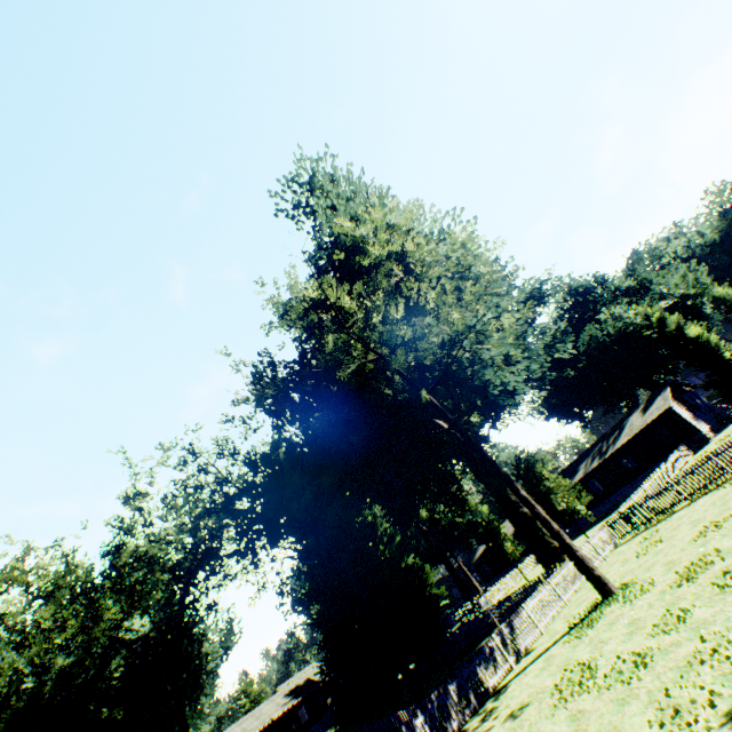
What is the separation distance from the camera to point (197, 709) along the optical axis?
1619 inches

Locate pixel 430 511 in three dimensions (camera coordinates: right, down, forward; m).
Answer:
(10.84, 24.47, 61.41)

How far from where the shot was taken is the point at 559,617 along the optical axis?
17172mm

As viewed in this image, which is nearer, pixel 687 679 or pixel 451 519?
pixel 687 679

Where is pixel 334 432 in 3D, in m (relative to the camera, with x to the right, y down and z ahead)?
(-1.62, 3.44, 18.80)

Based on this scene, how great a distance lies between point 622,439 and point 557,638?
111 ft

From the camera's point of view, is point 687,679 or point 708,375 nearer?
point 687,679

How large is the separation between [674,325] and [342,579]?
156ft

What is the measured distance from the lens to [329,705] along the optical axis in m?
51.7

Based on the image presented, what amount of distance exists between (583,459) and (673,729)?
156 feet

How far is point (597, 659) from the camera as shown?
10391 mm

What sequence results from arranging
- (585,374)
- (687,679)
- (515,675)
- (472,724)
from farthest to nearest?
(585,374)
(515,675)
(472,724)
(687,679)

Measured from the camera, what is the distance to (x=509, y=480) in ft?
56.9

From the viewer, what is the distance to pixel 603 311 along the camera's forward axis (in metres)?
52.8

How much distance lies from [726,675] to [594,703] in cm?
339

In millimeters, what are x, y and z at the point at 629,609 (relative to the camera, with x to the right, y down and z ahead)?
(8728, 8047, 12117)

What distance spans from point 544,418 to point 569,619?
4526cm

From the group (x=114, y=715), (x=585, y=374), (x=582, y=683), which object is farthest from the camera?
(x=585, y=374)

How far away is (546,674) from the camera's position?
12125 millimetres

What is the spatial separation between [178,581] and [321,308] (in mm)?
27406

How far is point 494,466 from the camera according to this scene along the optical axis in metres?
17.8

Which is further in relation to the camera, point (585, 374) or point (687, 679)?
point (585, 374)

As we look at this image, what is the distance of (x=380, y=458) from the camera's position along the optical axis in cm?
2981
